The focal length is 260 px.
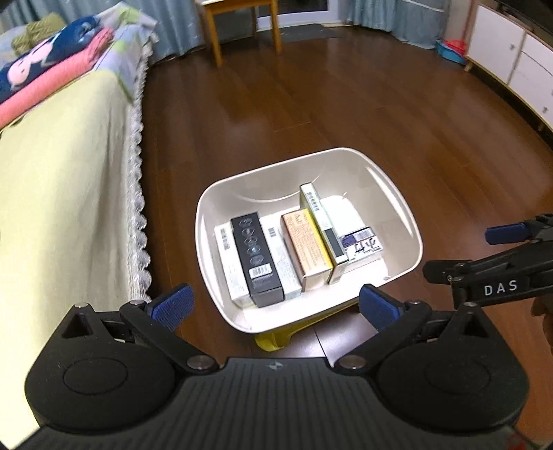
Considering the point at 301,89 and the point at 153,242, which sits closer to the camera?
the point at 153,242

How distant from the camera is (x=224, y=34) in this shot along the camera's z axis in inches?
52.57

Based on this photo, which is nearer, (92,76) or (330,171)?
(330,171)

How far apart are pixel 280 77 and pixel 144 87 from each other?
77.8cm

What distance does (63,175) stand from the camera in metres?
0.305

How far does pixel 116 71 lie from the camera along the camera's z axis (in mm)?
604

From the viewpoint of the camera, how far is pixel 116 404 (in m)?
0.039

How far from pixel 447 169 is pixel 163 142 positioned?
1004 millimetres

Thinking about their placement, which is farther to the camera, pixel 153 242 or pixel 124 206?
pixel 153 242

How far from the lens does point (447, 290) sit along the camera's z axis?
0.525 metres

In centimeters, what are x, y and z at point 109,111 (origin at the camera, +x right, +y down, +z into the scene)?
(-43.2, -29.0, 50.6)

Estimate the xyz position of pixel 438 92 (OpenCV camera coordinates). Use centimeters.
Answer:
(77.4, -66.0, 97.8)

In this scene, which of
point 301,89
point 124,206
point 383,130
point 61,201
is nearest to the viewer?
point 61,201

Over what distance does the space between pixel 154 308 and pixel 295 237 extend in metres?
0.250

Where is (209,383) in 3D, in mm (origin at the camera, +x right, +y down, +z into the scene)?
(-17, 37, 53)

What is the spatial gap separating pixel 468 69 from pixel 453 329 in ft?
6.412

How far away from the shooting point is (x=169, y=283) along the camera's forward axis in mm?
584

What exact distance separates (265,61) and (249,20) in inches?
19.91

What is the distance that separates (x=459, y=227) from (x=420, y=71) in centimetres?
101.7

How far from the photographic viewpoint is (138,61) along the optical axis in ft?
2.851

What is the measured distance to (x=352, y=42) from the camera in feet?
4.245

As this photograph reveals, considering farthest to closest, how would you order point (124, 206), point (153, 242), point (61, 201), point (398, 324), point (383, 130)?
point (383, 130) > point (153, 242) > point (124, 206) > point (61, 201) > point (398, 324)

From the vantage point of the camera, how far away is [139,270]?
1.248 feet
